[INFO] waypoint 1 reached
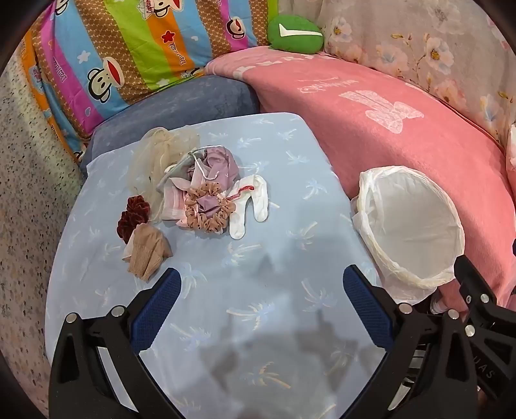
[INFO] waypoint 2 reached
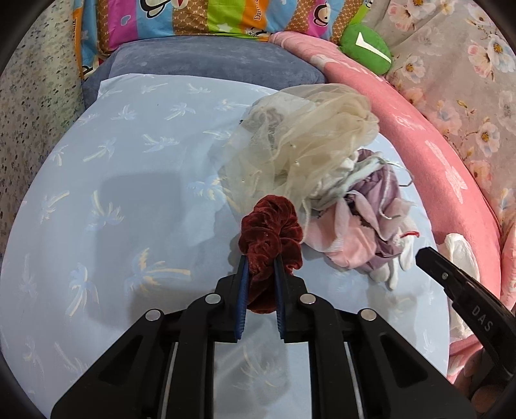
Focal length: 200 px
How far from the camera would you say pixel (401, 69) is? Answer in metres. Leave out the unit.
0.718
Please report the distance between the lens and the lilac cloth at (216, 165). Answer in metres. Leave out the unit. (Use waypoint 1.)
0.299
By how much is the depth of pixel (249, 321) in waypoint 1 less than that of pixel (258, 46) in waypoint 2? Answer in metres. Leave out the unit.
0.386
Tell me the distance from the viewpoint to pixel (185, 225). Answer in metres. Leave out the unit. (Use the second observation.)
0.166
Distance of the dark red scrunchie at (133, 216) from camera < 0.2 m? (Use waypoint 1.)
nope
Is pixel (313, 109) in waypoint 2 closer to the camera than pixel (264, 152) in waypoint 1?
yep
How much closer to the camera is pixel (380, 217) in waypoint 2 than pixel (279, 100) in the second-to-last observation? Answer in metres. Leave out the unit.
0.419
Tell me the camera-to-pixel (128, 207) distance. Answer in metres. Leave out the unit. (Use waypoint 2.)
0.157
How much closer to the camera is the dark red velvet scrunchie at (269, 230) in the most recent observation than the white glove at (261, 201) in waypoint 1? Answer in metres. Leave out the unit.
0.179
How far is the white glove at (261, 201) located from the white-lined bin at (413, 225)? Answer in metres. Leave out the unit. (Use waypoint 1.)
0.379
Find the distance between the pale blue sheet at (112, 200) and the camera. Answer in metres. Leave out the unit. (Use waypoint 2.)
0.155
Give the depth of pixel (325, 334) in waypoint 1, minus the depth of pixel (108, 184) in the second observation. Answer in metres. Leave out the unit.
0.034
